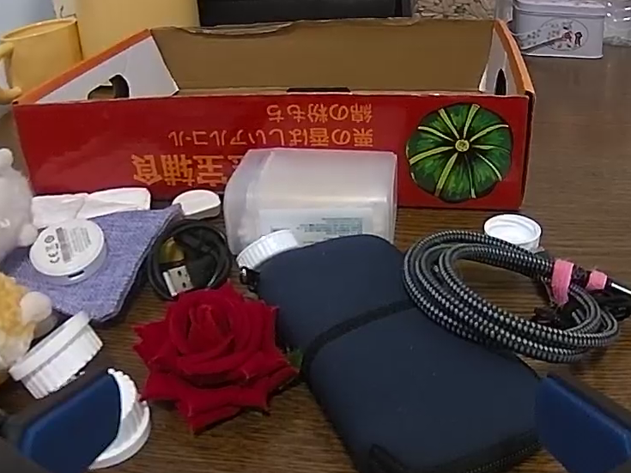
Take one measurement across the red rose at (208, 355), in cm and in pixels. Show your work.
Actual size ≈ 5.1 cm
Edge pixels: (148, 374), (275, 336)
Size in the image = √((275 − 148)² + (374 − 336)²) = 133 px
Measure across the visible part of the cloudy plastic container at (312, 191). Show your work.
Actual size ≈ 8.3 cm
Edge pixels: (225, 201), (396, 194)
Size in the image = √((396 − 225)² + (201 − 194)²) = 171 px
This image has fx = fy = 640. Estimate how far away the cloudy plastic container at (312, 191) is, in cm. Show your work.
Distance from the camera = focal length × actual size / size in the image = 640 × 8.3 / 171 = 31.1 cm
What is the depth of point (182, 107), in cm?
35.7
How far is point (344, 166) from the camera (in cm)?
32.9
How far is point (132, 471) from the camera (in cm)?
20.9
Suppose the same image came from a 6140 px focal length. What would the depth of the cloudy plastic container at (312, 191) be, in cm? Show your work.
Distance from the camera = focal length × actual size / size in the image = 6140 × 8.3 / 171 = 298.0 cm
